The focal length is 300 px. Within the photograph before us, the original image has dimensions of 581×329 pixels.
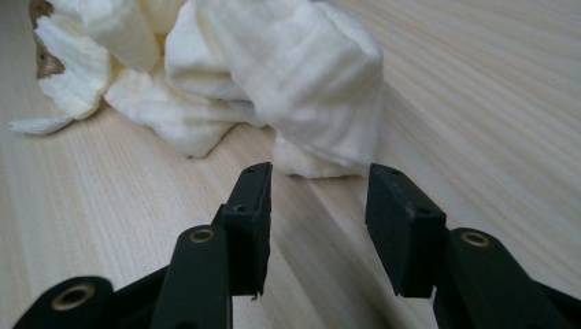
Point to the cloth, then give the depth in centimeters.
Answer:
[302, 76], 9.4 centimeters

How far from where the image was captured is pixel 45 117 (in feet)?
0.538

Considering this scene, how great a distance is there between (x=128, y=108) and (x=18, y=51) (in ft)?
0.380

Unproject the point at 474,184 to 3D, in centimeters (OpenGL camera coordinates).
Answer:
(7.3, -0.8, -11.6)

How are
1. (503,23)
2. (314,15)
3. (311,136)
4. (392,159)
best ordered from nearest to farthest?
(314,15), (311,136), (392,159), (503,23)

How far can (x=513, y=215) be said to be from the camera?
10.9 cm

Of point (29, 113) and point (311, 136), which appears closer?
point (311, 136)

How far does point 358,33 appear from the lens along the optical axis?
3.47 inches

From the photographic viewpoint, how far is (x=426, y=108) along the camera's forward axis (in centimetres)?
13.5

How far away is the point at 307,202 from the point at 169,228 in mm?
59

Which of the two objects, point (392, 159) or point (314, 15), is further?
point (392, 159)

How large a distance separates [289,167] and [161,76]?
0.083m

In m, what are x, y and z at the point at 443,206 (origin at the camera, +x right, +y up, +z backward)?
(0.059, -0.016, -0.114)

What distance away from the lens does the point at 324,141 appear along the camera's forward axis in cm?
10.6

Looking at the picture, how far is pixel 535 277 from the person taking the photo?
9.9cm

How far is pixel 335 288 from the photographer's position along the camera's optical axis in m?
0.106

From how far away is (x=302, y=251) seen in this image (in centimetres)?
11.3
